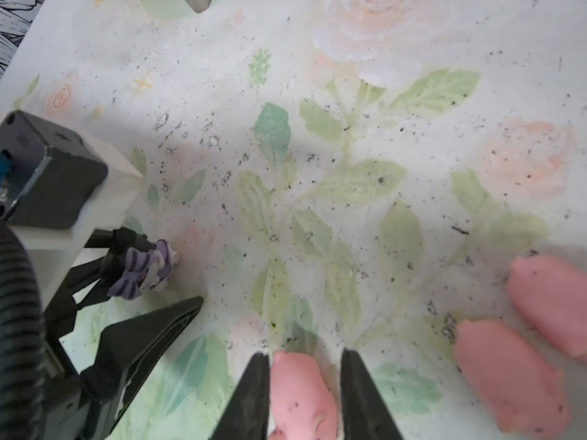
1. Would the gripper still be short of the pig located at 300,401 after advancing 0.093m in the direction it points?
no
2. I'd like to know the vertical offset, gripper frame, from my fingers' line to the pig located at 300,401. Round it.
down 0.08m
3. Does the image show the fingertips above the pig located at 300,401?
yes
